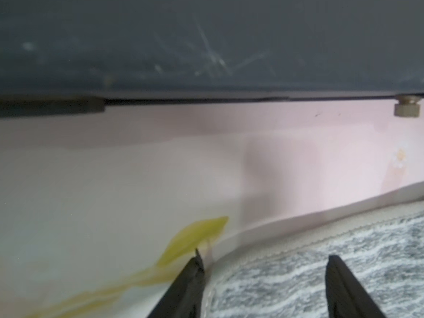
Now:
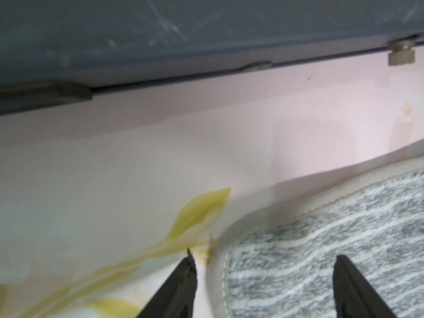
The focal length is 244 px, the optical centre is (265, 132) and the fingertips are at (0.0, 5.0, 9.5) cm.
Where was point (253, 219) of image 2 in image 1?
[242, 253]
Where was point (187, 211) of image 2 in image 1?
[181, 237]
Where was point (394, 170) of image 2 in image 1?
[383, 215]
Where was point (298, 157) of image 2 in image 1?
[297, 192]
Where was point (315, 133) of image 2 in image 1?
[316, 169]
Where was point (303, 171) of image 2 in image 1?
[298, 209]
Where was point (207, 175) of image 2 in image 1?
[206, 202]
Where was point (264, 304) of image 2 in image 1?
out of view
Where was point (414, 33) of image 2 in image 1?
out of view
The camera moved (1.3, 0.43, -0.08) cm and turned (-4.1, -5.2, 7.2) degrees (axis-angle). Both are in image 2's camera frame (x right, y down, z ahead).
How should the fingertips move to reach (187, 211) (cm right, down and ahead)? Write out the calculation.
Same point in image 1: (181, 237)
Lens distortion: small
With the camera's turn undone = (181, 237) rotated by (4.1, 5.2, -7.2) degrees = (219, 222)
Parallax in x = 219 − 187 = 32 px
Pixels from centre = 219 − 265 = -46 px
Depth = (focal length × move right − pixels from centre × move ahead) / parallax = (244 × 1.3 − (-46) × (-0.08)) / 32 = (317.2 − 3.68) / 32 = 313.52 / 32 = 9.8 cm
Right of the camera ≈ -3.1 cm
Down from the camera ≈ 3.0 cm
From the fingertips = (right, down, depth) − fingertips = (-3.1, 3.0, 9.8) − (0.0, 5.0, 9.5) = (-3.1, -2.0, 0.3) cm
Between the fingers? maybe
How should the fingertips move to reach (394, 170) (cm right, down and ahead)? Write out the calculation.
Same point in image 1: (383, 215)
Lens distortion: small
With the camera's turn undone = (383, 215) rotated by (4.1, 5.2, -7.2) degrees = (418, 183)
Parallax in x = 418 − 394 = 24 px
Pixels from centre = 418 − 265 = 153 px
Depth = (focal length × move right − pixels from centre × move ahead) / parallax = (244 × 1.3 − 153 × (-0.08)) / 24 = (317.2 − (-12.24)) / 24 = 329.44 / 24 = 13.7 cm
Right of the camera = (x − centre x) × depth / focal length = (394 − 265) × 13.7 / 244 = 7.2 cm
Down from the camera = (y − centre y) × depth / focal length = (170 − 132) × 13.7 / 244 = 2.1 cm
From the fingertips = (right, down, depth) − fingertips = (7.2, 2.1, 13.7) − (0.0, 5.0, 9.5) = (7.2, -2.9, 4.2) cm
Between the fingers? no
